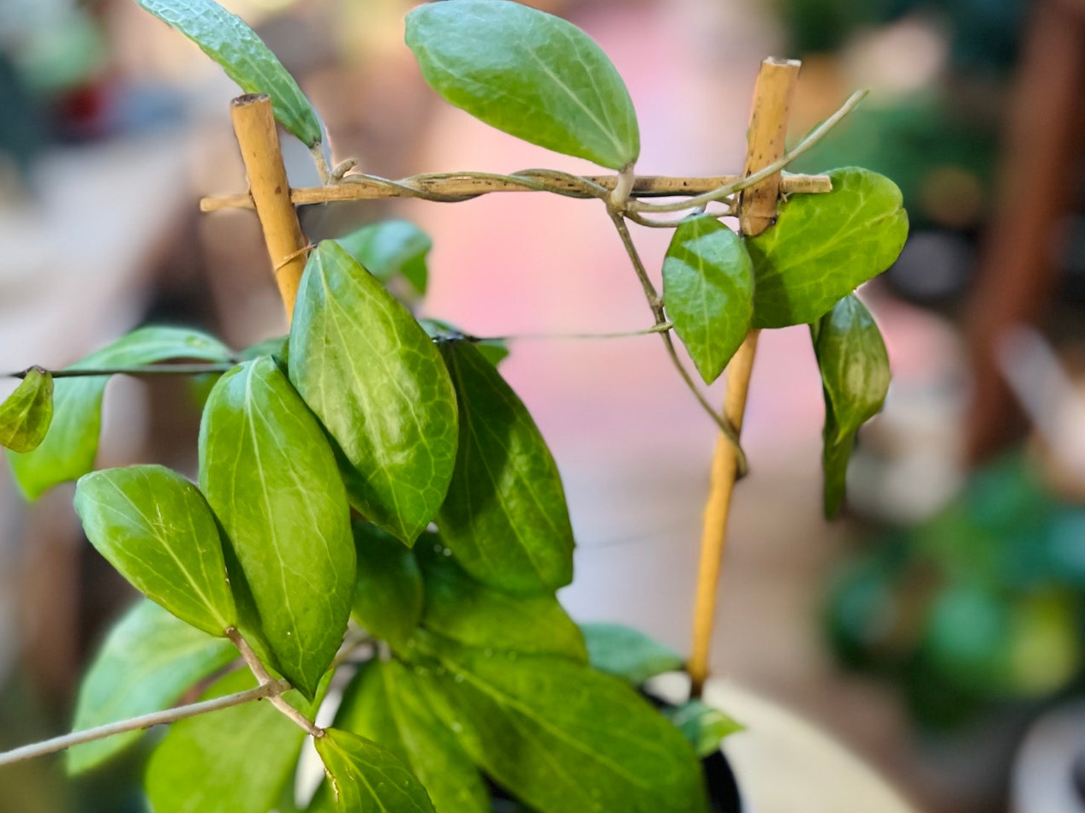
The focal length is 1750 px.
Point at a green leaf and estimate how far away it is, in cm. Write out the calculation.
Pixel: (282, 515)
Edge pixels: (245, 364), (314, 691)
Size in the image = sqrt((314 - 245)^2 + (691 - 364)^2) = 334 px
Actual size: about 9.1 cm
Distance from the camera = focal length * actual size / size in the image = 1750 * 9.1 / 334 = 47.7 cm
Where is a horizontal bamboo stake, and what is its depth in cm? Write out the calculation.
Pixel: (517, 183)
Edge pixels: (200, 204), (829, 179)
Size in the image = sqrt((829 - 200)^2 + (204 - 179)^2) = 629 px
Actual size: about 17.4 cm
Distance from the camera = focal length * actual size / size in the image = 1750 * 17.4 / 629 = 48.4 cm
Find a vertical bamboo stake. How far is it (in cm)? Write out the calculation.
Pixel: (742, 359)
Edge pixels: (698, 696), (777, 62)
Size in the image = sqrt((777 - 698)^2 + (696 - 62)^2) = 639 px
Actual size: about 18.3 cm
Distance from the camera = focal length * actual size / size in the image = 1750 * 18.3 / 639 = 50.1 cm
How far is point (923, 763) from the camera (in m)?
1.395
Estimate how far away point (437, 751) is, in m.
0.570
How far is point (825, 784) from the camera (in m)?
0.774
